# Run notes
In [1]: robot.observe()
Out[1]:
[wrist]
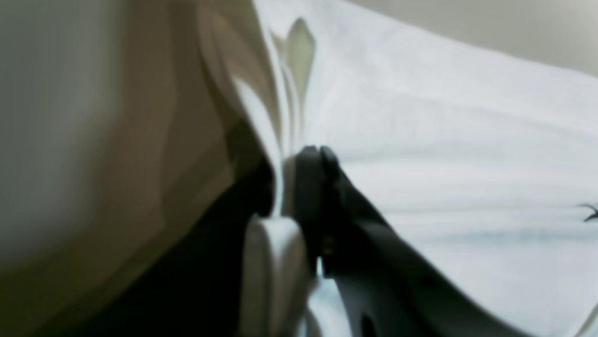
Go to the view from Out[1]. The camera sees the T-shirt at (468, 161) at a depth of 17.3 cm.
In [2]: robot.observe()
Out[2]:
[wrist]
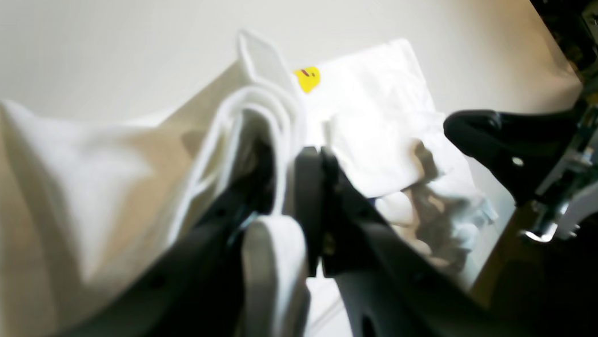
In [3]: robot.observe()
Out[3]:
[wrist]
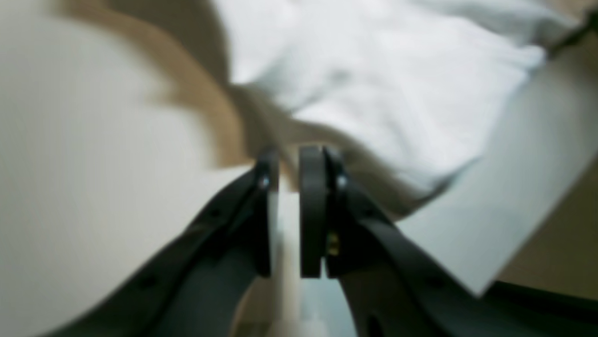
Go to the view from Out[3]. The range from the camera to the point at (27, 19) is 17.8 cm.
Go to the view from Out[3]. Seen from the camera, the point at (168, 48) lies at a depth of 17.7 cm.
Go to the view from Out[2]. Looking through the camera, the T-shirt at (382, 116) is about 31.0 cm away.
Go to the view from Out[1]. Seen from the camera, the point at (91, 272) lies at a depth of 10.3 cm.
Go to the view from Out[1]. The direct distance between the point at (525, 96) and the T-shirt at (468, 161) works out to 7.2 cm.
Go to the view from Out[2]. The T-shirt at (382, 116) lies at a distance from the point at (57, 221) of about 26.9 cm.
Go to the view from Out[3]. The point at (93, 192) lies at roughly 15.8 cm from the camera.
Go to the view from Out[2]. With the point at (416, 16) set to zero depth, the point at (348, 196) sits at -36.4 cm.
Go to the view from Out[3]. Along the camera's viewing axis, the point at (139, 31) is 17.9 cm out.
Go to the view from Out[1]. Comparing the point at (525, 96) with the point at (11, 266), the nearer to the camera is the point at (11, 266).
